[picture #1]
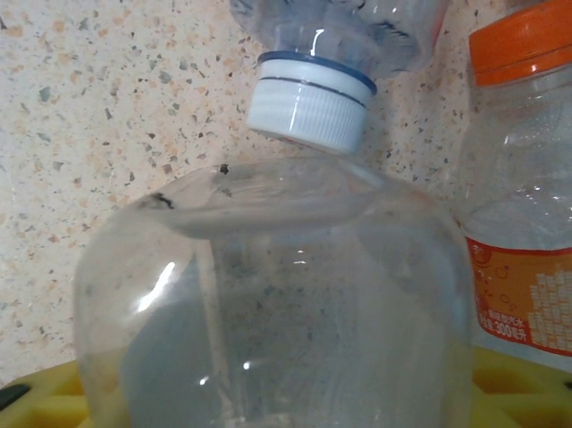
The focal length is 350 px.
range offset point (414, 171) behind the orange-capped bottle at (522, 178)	1.4 in
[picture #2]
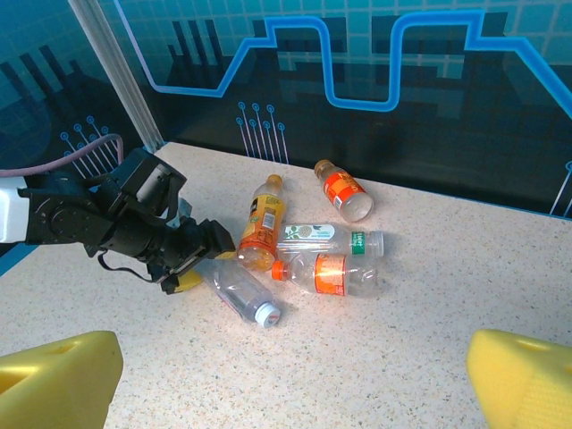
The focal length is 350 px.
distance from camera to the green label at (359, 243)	20.3 in
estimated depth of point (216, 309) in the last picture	21.1 in
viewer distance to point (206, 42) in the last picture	27.0 in
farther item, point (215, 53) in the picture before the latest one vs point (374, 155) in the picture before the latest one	point (374, 155) in the picture before the latest one
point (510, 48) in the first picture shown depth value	3.9 in
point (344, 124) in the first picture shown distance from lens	3.3 in
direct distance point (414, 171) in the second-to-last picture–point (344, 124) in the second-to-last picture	2.7 in
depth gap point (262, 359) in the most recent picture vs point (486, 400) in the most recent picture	15.0 in
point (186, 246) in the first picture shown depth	4.8 in
